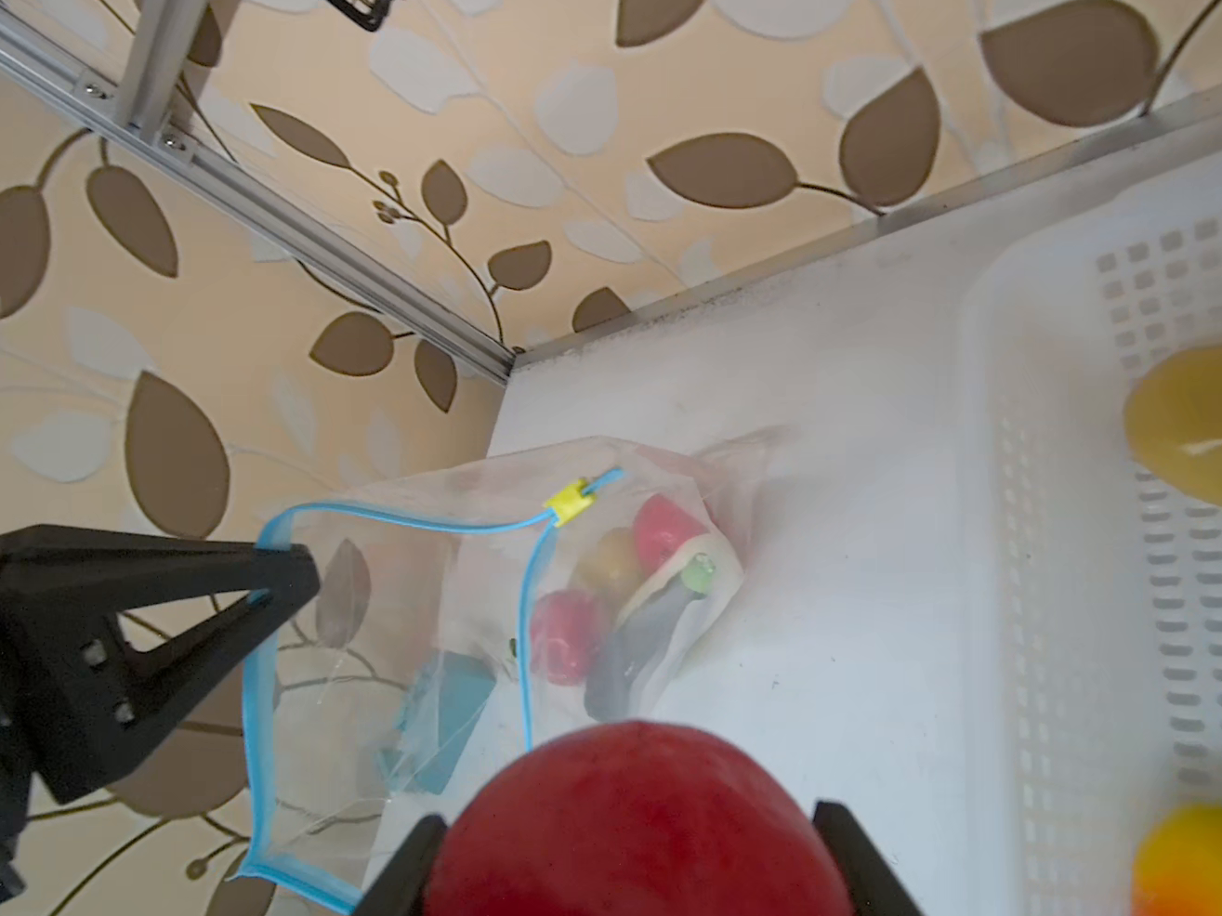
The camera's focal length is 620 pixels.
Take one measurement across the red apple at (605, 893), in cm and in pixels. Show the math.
Physical size ≈ 5.0 cm
Edges: (427, 893), (847, 893)
Size in the image = 847 - 427 = 420 px
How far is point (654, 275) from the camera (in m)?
0.62
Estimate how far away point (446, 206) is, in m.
0.60
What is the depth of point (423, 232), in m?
0.65
